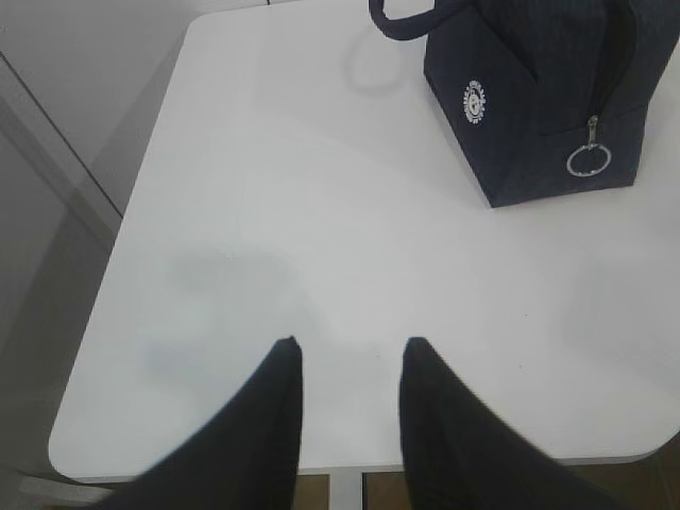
How far is the point at (367,310) from the bag at (542,96)?
A: 42 cm
B: 19 cm
C: 4 cm
D: 9 cm
Answer: B: 19 cm
The bag at (542,96) closer than 20 cm to the lens?
A: Yes
B: No
Answer: B: No
Give the 3D distance separating the point at (334,35) and the point at (186,356).
A: 23 cm
B: 81 cm
C: 43 cm
Answer: C: 43 cm
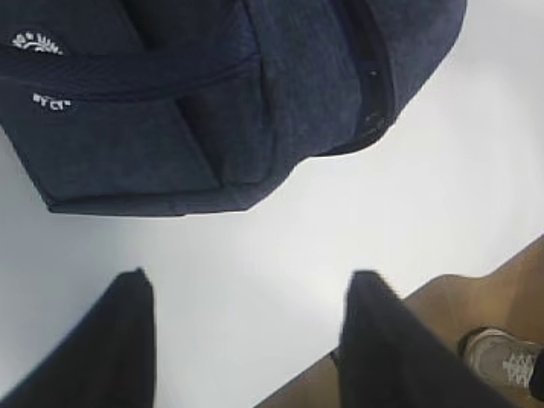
How far is the point at (319,242) from the point at (310,337)?
A: 10 cm
B: 32 cm
C: 18 cm
D: 6 cm
Answer: D: 6 cm
The point at (162,388) closer than 20 cm to the lens?
A: Yes
B: No
Answer: B: No
Give the 3D distance separating the point at (227,299) and the point at (162,388).
A: 6 cm
B: 15 cm
C: 24 cm
D: 9 cm
Answer: A: 6 cm
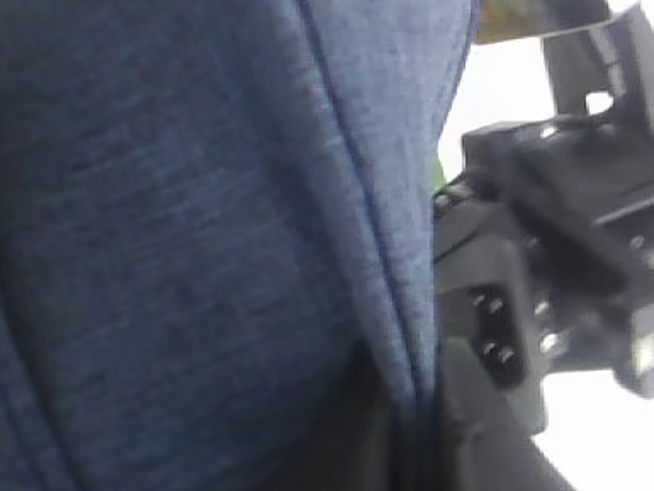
How far is the blue fabric at (111,140) from the point at (625,180)?
A: 16 cm
B: 9 cm
Answer: A: 16 cm
The blue fabric at (111,140) closer than 6 cm to the lens?
A: Yes
B: No
Answer: B: No
Give the 3D distance separating the point at (146,129) and the point at (396,359).
A: 2 cm
B: 4 cm
Answer: B: 4 cm
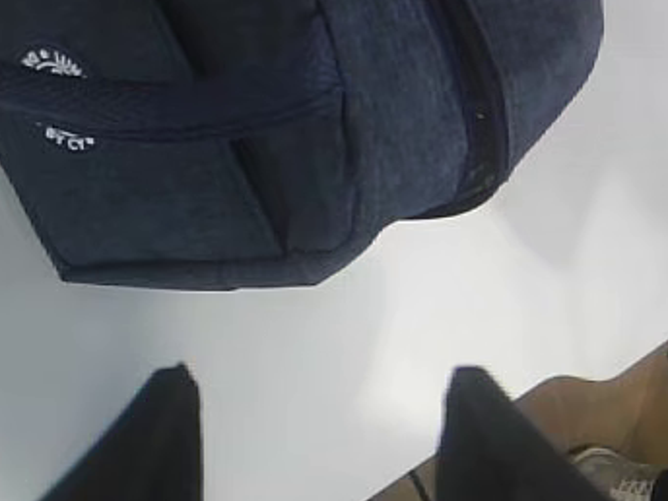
How far is the point at (645,239) from the point at (451,305)?
A: 17 cm
B: 31 cm
Answer: A: 17 cm
The point at (101,156) closer than 60 cm to the lens?
A: No
B: Yes
Answer: B: Yes
Give the 3D distance separating the point at (649,336) and the point at (307,459).
A: 249 cm
B: 55 cm
C: 118 cm
D: 26 cm
Answer: D: 26 cm
